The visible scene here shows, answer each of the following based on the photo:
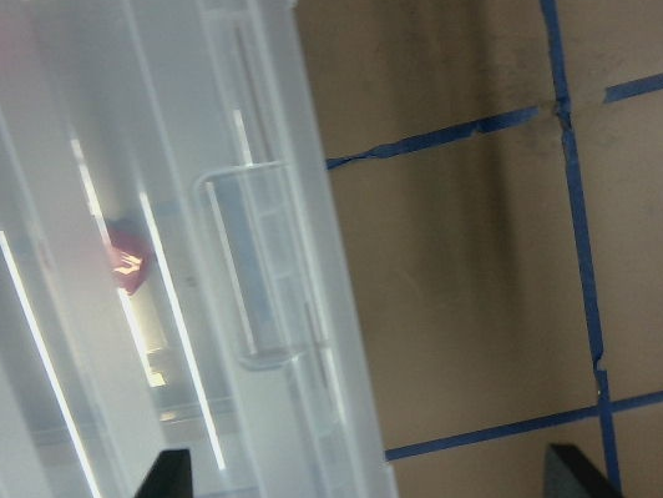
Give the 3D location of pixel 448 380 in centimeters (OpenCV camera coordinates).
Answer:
(9.1, 10.2, 44.9)

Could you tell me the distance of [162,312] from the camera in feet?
1.348

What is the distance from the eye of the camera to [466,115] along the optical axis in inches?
15.59

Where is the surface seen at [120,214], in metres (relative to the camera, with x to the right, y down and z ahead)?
(-0.144, -0.024, 0.392)

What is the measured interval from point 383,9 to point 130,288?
0.845ft

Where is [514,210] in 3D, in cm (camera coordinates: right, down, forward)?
(13.1, -2.8, 41.3)

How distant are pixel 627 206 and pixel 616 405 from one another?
15.9 centimetres

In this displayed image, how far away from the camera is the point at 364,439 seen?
26.2 cm

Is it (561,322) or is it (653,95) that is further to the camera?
(561,322)

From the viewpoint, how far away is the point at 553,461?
0.456ft

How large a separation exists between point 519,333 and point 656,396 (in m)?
0.124

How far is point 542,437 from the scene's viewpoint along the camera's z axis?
46.3cm

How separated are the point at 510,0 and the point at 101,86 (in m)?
0.272

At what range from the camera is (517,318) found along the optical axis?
43.6 cm

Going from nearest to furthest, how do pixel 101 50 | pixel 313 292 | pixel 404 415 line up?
pixel 313 292 → pixel 101 50 → pixel 404 415

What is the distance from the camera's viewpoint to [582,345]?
0.441 meters

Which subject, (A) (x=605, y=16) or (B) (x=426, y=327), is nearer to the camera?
(A) (x=605, y=16)

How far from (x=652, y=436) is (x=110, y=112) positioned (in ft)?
1.561

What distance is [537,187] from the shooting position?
409 mm

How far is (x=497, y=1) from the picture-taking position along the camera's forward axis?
0.376 metres

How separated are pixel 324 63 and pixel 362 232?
0.395 ft

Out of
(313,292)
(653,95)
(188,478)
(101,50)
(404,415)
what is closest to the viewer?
(188,478)

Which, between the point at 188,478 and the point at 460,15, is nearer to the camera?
the point at 188,478
